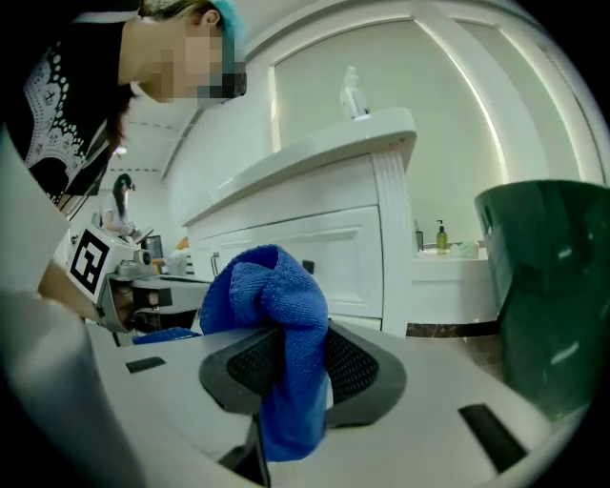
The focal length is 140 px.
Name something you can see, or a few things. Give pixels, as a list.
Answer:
- bottle (353,92)
- green bin (553,287)

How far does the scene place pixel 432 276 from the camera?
1.841 ft

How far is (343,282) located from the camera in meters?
0.300

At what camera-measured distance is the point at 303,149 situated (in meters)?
0.237

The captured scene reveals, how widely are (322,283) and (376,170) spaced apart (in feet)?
0.843

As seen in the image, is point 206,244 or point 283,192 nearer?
point 283,192

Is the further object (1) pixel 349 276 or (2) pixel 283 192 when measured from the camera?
(2) pixel 283 192

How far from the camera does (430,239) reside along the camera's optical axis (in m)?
0.675

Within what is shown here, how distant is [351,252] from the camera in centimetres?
27.7

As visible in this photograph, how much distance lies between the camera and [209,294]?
89 millimetres

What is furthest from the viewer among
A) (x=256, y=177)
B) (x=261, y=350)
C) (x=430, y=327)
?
(x=430, y=327)

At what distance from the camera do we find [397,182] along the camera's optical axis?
20.7 centimetres

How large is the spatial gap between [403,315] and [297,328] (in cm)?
26.9

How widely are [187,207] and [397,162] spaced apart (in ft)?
8.775

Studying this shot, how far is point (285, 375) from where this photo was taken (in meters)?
0.080

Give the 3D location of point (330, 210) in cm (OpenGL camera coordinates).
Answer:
(5.0, 8.0, -27.8)

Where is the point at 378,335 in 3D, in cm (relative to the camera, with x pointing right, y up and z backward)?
(4.1, -4.7, -6.9)

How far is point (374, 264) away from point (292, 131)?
121.1cm
